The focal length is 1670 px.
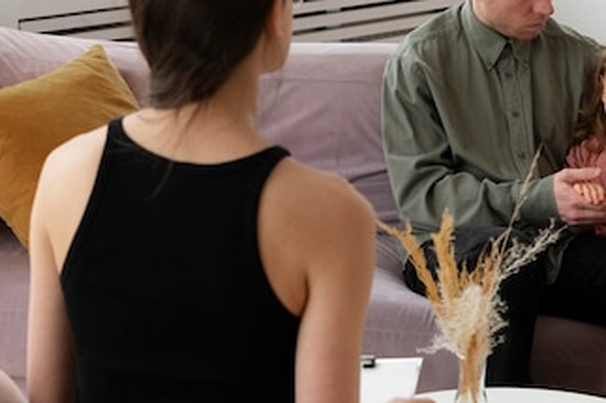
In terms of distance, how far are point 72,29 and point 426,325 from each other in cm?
181

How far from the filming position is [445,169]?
128 inches

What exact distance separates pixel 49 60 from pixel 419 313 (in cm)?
102

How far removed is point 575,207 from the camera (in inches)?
122

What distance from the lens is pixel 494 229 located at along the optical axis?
317 cm

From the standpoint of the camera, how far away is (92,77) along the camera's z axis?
3426 mm

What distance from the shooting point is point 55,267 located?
186 cm

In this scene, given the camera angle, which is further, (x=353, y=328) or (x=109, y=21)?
(x=109, y=21)

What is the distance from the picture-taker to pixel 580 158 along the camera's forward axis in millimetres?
3313

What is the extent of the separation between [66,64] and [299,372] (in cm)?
191

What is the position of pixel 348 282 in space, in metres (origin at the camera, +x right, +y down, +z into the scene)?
(0.04, 0.08, 1.66)

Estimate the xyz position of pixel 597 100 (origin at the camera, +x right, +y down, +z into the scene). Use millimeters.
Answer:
(594, -205, 3351)

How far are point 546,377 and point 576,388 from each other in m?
0.06

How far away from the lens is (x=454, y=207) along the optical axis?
10.5 feet

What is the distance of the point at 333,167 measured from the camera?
11.5ft

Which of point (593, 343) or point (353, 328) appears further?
point (593, 343)

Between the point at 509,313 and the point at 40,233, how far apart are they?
1.35m

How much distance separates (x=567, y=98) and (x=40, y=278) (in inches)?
68.1

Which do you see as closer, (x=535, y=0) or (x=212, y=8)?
(x=212, y=8)

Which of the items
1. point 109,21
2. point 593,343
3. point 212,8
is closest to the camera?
point 212,8

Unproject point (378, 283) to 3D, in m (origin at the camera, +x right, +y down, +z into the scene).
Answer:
(0.14, 0.16, 3.19)

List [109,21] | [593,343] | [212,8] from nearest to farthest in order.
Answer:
[212,8] → [593,343] → [109,21]

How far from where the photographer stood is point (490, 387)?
2767 millimetres
